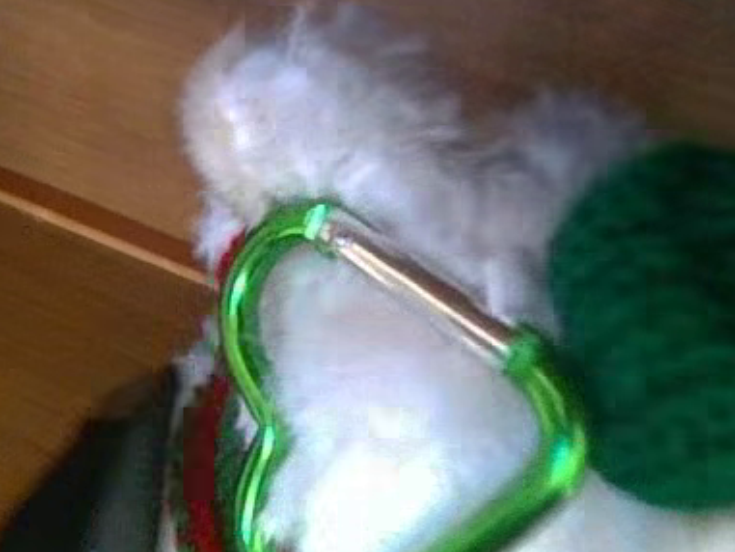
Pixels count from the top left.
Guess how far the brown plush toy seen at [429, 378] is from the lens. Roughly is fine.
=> Brown plush toy not visible
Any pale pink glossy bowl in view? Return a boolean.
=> False
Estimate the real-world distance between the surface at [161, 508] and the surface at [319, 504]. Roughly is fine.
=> 2 cm
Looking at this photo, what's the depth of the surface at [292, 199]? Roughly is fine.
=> 9 cm
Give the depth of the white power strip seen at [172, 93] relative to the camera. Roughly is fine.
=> Not visible
